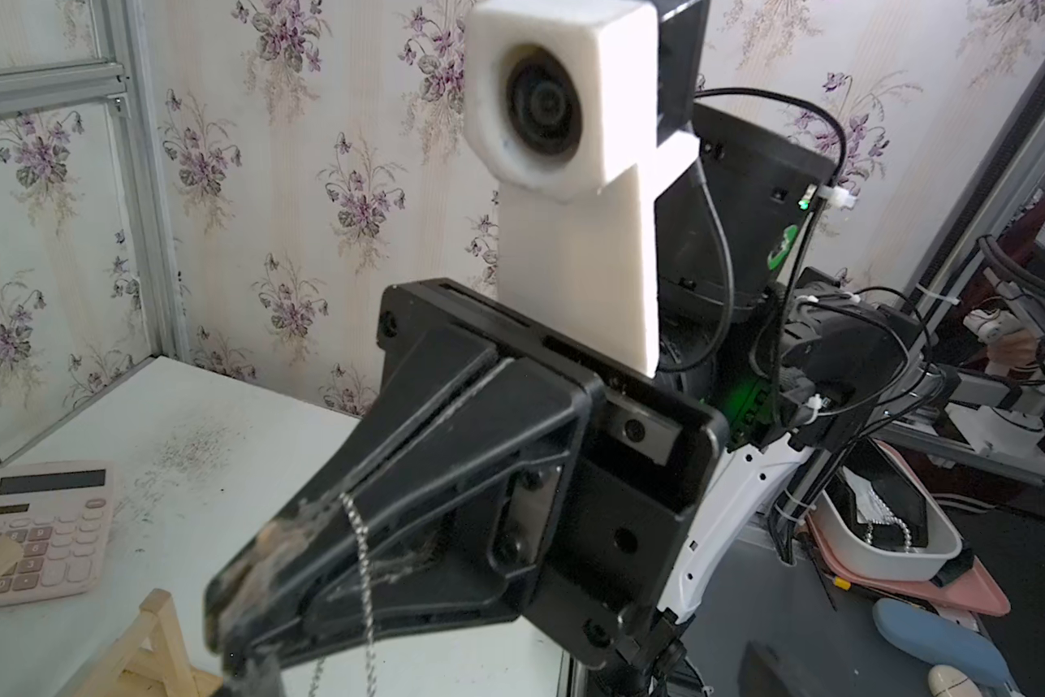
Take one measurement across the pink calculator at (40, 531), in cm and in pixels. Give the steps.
Physical size ≈ 15.0 cm
Edges: (40, 463), (40, 599)
Size in pixels = 599 - 463 = 136 px
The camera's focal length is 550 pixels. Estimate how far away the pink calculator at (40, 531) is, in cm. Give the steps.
Distance = focal length × physical size / size in pixels = 550 × 15.0 / 136 = 60.7 cm
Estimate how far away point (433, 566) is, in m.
0.139
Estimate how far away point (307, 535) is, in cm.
9.7
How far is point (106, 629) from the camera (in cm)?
54.2
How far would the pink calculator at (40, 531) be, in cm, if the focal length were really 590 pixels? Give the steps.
Distance = focal length × physical size / size in pixels = 590 × 15.0 / 136 = 65.1 cm
